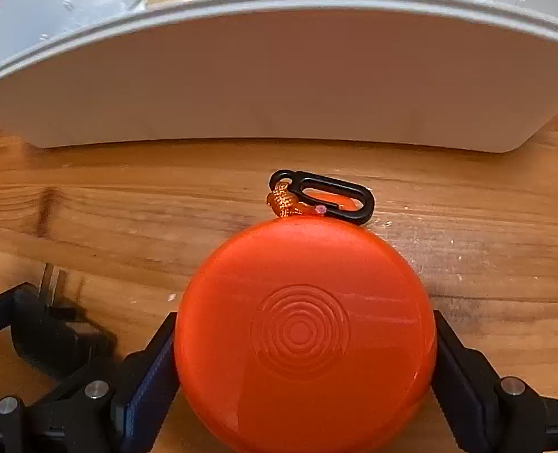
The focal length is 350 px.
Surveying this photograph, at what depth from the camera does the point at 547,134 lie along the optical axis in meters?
0.13

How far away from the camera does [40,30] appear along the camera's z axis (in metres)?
0.17

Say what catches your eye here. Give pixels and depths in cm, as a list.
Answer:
- orange round case (306, 333): 8.2 cm
- long white bin (278, 79): 10.3 cm
- black carabiner (329, 195): 11.2 cm

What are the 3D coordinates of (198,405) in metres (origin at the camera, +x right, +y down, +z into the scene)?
(-0.021, 0.046, 0.080)

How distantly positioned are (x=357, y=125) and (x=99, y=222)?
0.435 ft

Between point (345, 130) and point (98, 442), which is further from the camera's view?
point (345, 130)

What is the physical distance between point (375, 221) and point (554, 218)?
0.08m

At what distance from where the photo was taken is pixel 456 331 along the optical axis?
117 millimetres

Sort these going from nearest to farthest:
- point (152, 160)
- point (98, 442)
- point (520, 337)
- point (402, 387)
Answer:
1. point (98, 442)
2. point (402, 387)
3. point (520, 337)
4. point (152, 160)

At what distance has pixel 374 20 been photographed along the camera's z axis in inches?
2.72

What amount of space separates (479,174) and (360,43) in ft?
0.28

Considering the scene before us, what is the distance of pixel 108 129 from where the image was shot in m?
0.15

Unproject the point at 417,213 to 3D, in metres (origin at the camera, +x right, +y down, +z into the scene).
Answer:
(0.055, -0.005, 0.131)

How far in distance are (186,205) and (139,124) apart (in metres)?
0.04

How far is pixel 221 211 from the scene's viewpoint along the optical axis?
0.15 meters

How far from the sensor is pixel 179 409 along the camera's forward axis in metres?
0.13

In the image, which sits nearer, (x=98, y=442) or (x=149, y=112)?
(x=98, y=442)

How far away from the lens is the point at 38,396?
147 millimetres
